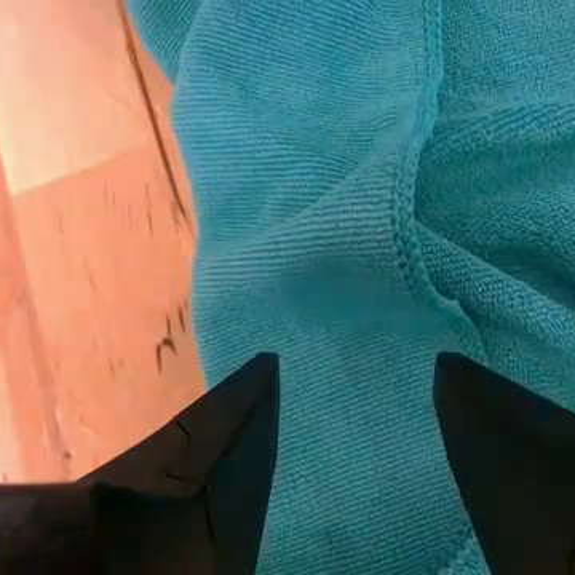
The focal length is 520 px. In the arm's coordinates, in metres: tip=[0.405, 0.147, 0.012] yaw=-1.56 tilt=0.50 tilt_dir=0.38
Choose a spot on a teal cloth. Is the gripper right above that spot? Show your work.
Teal cloth: pixel (513, 181)
Going straight down, the gripper lands at: (372, 374)
Error right in the image ~ 0.032 m
Error up in the image ~ 0.046 m
Image right, in the arm's axes = (cos(yaw), sin(yaw)) = (cos(-1.56), sin(-1.56)) = (0.011, -1.000)
Image up, in the arm's axes = (-sin(yaw), cos(yaw)) = (1.000, 0.011)
Move = error right * image right + error up * image up = 0.032 * (0.011, -1.000) + 0.046 * (1.000, 0.011) = (0.046, -0.031) m
New position = tip + move = (0.405, 0.147) + (0.046, -0.031) = (0.451, 0.116) m
Length of the move = sqrt(0.046**2 + (-0.031)**2) = 0.055 m
Lined up (within 0.02 m)? 0.055 >= 0.02, so no
